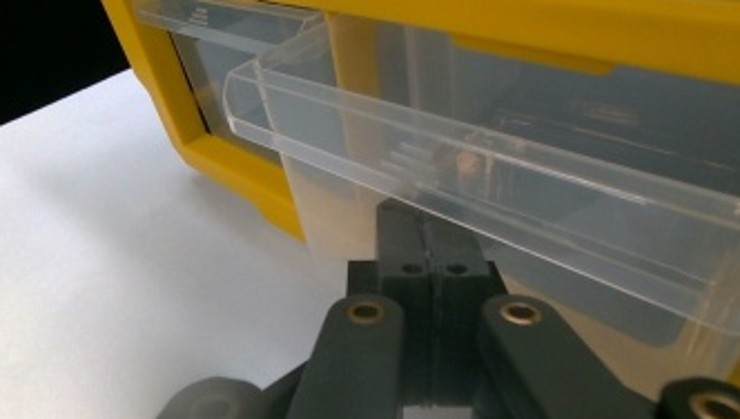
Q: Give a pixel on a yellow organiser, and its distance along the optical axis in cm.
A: 571,27, 9.6 centimeters
